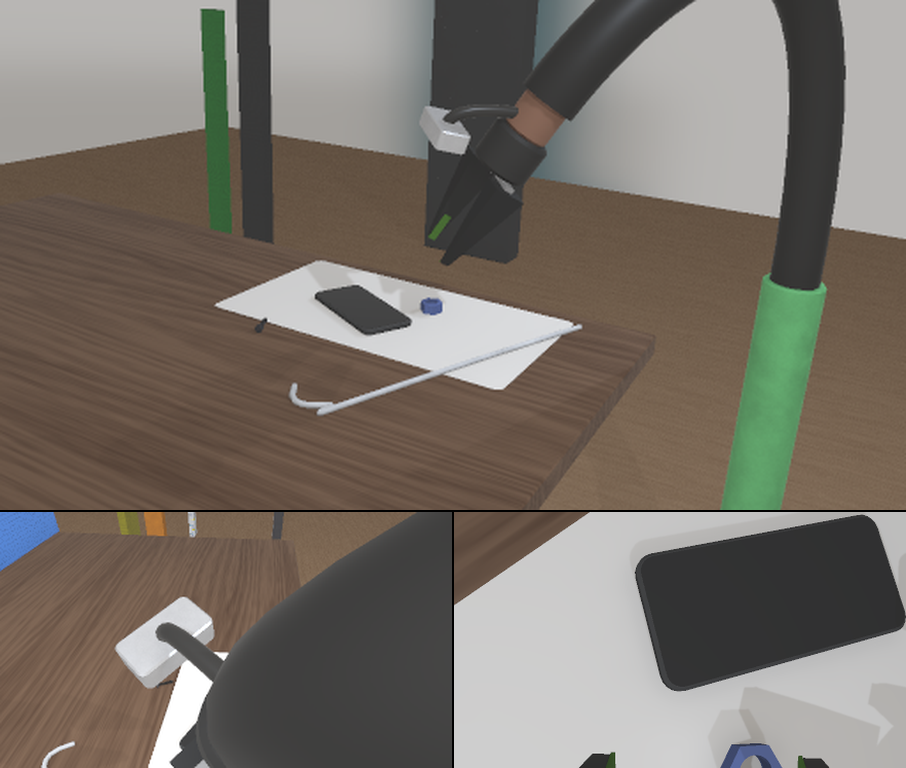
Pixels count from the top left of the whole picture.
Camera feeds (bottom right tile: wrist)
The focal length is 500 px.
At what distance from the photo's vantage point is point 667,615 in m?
0.25

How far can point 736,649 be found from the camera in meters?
0.25

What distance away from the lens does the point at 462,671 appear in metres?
0.23

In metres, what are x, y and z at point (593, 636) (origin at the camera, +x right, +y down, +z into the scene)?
(-0.042, -0.002, 0.246)

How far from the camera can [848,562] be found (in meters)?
0.27

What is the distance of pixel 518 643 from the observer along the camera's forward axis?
23.8cm

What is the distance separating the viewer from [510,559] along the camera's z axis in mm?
242

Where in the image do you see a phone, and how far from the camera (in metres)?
(766, 599), 0.260 metres

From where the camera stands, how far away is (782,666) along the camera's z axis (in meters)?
0.27

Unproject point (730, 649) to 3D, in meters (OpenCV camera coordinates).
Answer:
(0.026, 0.004, 0.252)

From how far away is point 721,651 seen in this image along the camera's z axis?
25.1 cm
